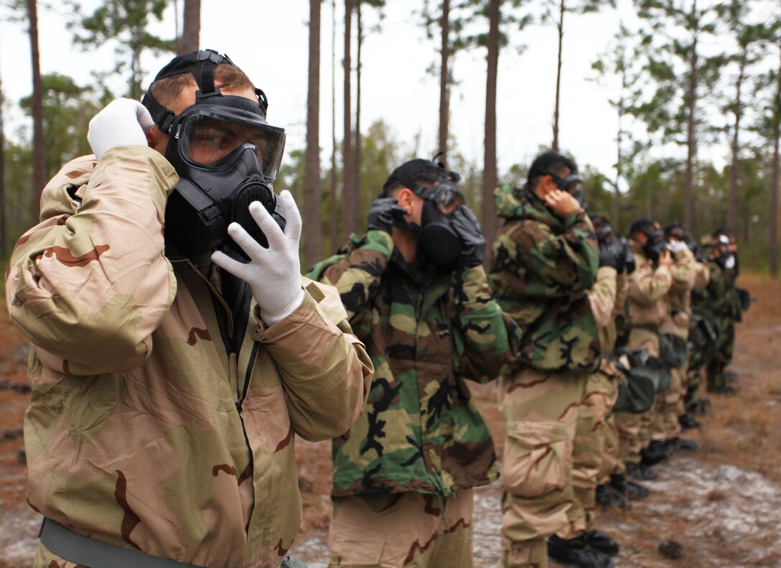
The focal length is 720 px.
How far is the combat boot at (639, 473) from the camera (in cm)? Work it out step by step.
Endpoints: (626, 472), (655, 473)
Physical span ~ 28.3 cm
Span in pixels = sqrt((655 - 626)**2 + (473 - 472)**2) = 29 px
Distance from the camera = focal length * physical span / span in pixels = 720 * 28.3 / 29 = 702.6 cm
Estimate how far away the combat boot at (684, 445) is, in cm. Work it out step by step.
Endpoints: (666, 444), (697, 444)
Physical span ~ 35.2 cm
Span in pixels = 697 - 666 = 31 px
Distance from the camera = focal length * physical span / span in pixels = 720 * 35.2 / 31 = 817.5 cm
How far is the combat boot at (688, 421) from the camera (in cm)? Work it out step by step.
Endpoints: (679, 422), (700, 422)
Physical span ~ 26.9 cm
Span in pixels = 700 - 679 = 21 px
Distance from the camera = focal length * physical span / span in pixels = 720 * 26.9 / 21 = 922.3 cm
